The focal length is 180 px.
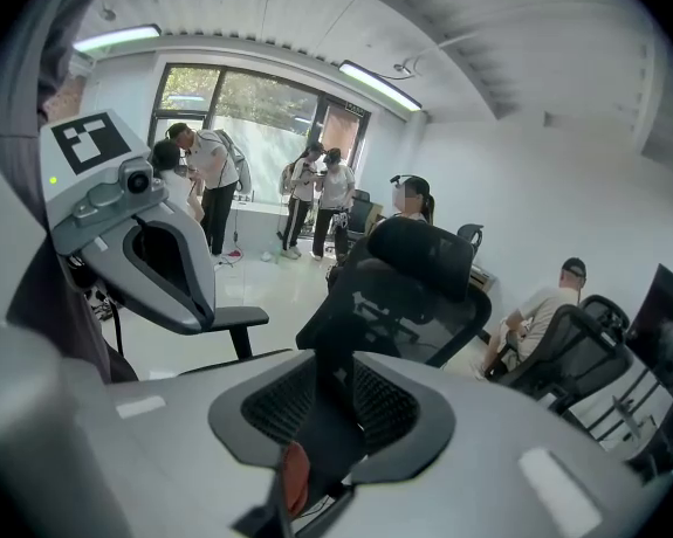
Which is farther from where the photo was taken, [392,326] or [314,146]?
[314,146]

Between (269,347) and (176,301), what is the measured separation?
124.4cm

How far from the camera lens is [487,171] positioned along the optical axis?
69.01 inches

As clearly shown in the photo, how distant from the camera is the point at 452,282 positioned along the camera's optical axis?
429mm

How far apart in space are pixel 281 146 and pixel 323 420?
3.131 m

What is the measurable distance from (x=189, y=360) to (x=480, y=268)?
2.923m

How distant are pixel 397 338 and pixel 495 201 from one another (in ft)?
8.073

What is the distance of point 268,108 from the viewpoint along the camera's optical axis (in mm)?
1991

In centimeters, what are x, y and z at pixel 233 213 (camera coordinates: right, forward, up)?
(-126.6, 193.2, 68.0)

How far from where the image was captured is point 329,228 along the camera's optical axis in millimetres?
2660

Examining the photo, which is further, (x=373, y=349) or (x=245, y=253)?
(x=245, y=253)

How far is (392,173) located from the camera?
10.038ft

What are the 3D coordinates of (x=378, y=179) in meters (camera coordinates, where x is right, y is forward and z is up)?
(0.787, 3.030, 1.672)

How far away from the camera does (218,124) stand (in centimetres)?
183.3

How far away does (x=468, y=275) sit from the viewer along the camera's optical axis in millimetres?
384

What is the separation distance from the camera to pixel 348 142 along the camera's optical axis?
8.853ft

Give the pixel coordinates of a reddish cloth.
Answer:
(296, 480)

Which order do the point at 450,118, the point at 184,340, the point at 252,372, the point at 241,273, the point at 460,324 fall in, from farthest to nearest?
the point at 450,118, the point at 241,273, the point at 184,340, the point at 460,324, the point at 252,372
